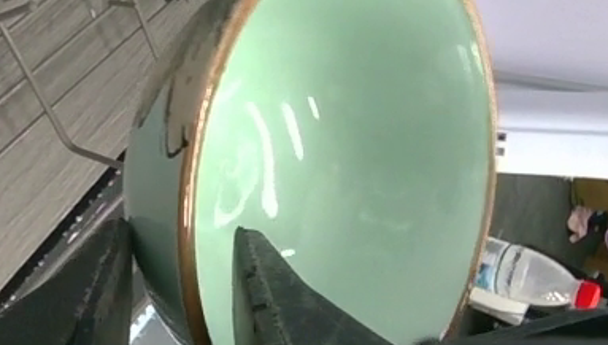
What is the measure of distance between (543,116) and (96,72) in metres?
0.30

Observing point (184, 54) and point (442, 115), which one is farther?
point (442, 115)

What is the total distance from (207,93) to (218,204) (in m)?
0.06

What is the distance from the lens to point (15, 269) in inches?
16.98

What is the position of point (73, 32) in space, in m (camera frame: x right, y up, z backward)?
(-0.149, 0.091, -0.425)

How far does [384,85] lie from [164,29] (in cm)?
33.4

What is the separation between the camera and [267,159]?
0.19 meters

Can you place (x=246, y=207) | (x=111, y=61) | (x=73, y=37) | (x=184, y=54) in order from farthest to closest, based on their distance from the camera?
1. (x=111, y=61)
2. (x=73, y=37)
3. (x=246, y=207)
4. (x=184, y=54)

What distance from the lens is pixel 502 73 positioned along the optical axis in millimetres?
854

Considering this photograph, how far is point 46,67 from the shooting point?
1.358ft

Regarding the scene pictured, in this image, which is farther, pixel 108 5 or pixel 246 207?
pixel 108 5

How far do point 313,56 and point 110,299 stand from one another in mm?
98

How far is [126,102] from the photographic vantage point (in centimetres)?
47.8

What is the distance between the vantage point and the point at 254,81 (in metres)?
0.18

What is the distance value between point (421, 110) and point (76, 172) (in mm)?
321

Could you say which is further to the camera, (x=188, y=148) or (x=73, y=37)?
(x=73, y=37)

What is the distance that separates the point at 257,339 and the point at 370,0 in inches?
4.26

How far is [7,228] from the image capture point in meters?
0.42

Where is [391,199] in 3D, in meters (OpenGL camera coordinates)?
(0.024, -0.007, -0.201)

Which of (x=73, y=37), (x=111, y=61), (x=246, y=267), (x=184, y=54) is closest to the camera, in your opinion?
(x=246, y=267)

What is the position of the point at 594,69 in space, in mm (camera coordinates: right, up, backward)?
(304, 112, -785)

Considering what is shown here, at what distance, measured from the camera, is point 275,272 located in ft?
0.35

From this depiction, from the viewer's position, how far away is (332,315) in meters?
0.09
